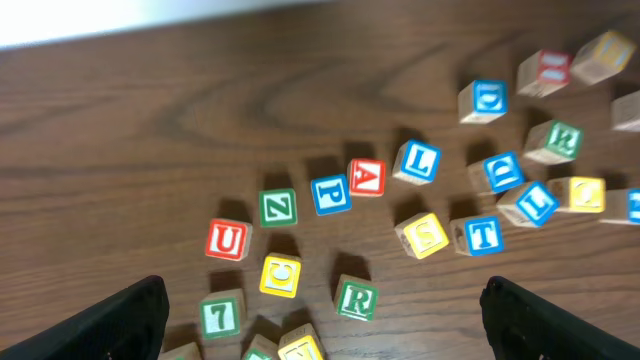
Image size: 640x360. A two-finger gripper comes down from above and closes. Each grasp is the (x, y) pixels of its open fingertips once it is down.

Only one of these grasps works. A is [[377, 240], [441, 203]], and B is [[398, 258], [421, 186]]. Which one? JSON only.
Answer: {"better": "A", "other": "blocked"}

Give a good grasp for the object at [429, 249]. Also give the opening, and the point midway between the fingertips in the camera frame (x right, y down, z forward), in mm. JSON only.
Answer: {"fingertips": [[391, 247], [441, 220]], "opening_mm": 54, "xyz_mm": [87, 49, 300]}

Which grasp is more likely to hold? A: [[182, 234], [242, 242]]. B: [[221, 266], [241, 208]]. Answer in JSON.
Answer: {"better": "B", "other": "finger_hits_object"}

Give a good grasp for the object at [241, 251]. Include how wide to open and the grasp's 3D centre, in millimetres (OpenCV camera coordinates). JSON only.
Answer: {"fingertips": [[203, 232], [262, 242]], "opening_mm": 53, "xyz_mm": [-80, 51, 292]}

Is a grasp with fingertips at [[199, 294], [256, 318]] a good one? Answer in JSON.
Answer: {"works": true}

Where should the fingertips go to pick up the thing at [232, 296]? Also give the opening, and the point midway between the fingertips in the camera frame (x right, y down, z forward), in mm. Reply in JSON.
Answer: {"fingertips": [[196, 312], [257, 305]], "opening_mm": 53, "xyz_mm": [-84, 113, 285]}

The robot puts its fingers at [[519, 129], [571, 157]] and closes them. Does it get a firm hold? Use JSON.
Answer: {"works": true}

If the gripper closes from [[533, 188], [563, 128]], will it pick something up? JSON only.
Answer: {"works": false, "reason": "blocked"}

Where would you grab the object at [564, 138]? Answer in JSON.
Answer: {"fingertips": [[535, 174], [548, 115]]}

